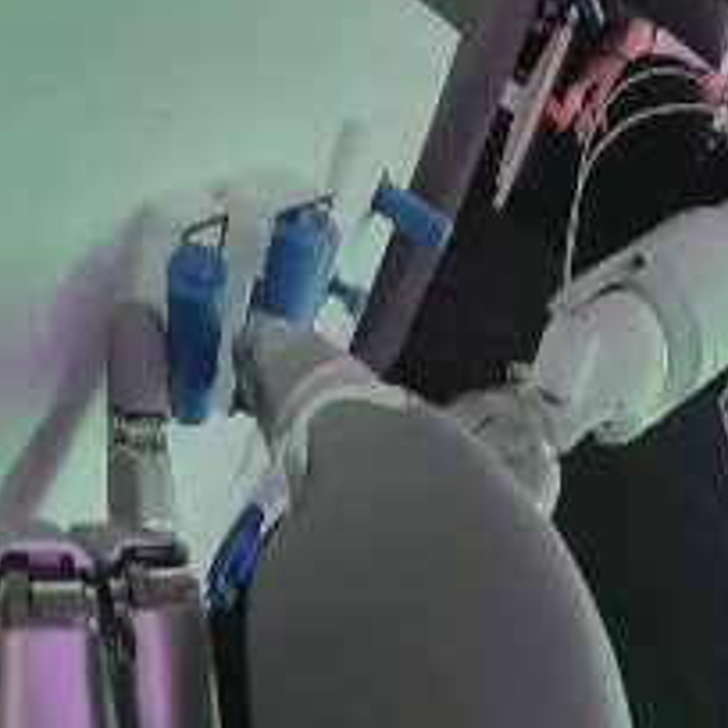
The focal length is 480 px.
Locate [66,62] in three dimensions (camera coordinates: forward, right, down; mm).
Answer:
(74, -52, -49)

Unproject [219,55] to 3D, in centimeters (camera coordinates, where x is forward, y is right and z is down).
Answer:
(11.6, -3.4, -6.7)

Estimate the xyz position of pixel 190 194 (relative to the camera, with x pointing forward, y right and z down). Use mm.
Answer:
(127, -46, -40)

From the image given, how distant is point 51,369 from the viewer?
0.10 meters

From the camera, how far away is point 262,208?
13.8 cm

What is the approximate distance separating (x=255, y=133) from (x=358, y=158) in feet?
0.32

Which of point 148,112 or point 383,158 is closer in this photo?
point 148,112

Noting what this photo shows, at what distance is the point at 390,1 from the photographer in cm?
19.7

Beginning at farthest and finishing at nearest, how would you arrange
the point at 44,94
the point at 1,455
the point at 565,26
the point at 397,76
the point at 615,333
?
the point at 565,26, the point at 615,333, the point at 397,76, the point at 1,455, the point at 44,94

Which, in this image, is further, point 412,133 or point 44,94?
point 412,133

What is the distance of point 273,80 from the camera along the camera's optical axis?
0.14 metres

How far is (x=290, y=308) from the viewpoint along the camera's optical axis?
0.495 ft

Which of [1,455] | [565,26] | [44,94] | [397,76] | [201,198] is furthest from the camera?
[565,26]

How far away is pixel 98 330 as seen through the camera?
116 mm

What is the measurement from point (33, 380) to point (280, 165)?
0.11m

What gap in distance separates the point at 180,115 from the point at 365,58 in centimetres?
11.2

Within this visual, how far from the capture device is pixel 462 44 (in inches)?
13.56

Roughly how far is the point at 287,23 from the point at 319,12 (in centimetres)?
1.9

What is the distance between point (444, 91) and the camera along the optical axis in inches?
13.75

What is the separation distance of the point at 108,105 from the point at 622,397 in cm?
39.5

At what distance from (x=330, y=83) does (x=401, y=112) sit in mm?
101

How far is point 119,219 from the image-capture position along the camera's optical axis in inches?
4.20

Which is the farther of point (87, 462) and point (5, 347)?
point (87, 462)
